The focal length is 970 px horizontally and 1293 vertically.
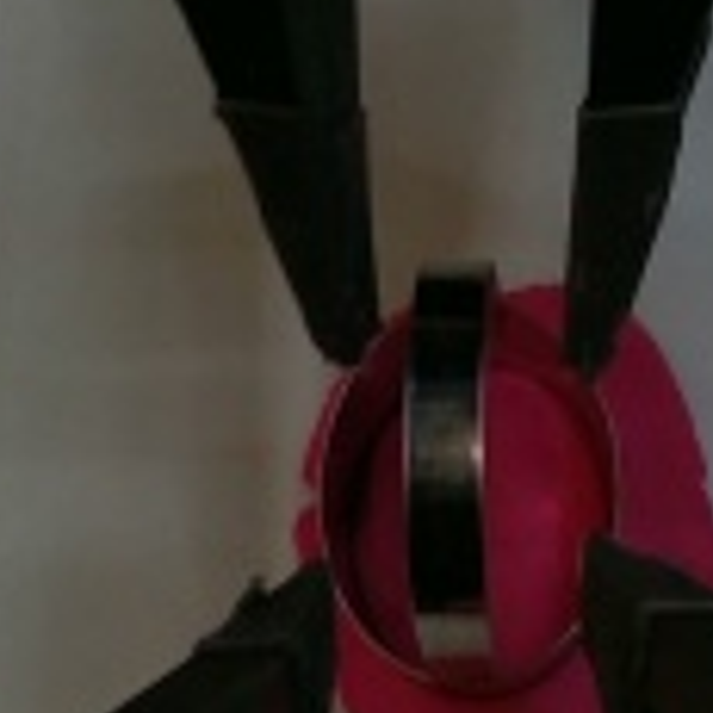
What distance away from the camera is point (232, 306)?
0.750 feet

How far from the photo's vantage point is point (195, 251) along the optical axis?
234 millimetres

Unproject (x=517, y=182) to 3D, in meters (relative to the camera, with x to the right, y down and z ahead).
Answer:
(0.037, -0.029, 0.222)

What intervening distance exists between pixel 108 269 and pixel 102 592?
5.8cm

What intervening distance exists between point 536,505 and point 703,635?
0.082 metres

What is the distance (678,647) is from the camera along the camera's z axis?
4.07 inches

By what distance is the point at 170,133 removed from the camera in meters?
0.242

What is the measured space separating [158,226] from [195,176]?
1.3 centimetres

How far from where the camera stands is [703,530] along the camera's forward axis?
0.626 ft

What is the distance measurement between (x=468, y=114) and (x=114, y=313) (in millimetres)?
90

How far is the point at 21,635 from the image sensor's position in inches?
8.65

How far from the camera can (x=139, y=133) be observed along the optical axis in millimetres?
244

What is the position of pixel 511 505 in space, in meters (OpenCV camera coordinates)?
(0.030, 0.022, 0.186)

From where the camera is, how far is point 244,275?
0.754 feet

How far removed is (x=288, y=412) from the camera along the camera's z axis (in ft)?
0.722

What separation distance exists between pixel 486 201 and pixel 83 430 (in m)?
0.101

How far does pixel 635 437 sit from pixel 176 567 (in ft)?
0.334

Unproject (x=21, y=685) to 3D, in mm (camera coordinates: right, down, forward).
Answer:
(-75, 55, 217)
